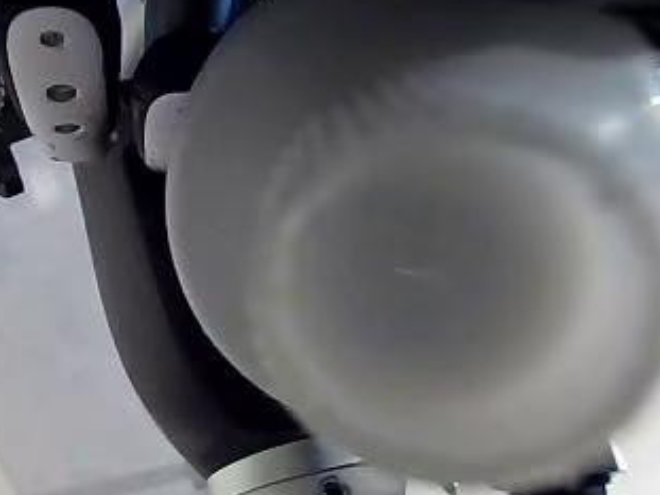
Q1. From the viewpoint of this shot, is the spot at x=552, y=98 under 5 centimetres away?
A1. no

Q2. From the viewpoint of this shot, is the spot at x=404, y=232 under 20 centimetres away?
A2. yes

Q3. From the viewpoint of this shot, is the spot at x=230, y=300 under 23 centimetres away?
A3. yes

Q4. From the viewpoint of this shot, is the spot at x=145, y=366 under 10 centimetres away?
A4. no

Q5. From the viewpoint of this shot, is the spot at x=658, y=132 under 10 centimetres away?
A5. yes

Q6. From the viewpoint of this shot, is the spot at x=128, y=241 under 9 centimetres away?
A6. no

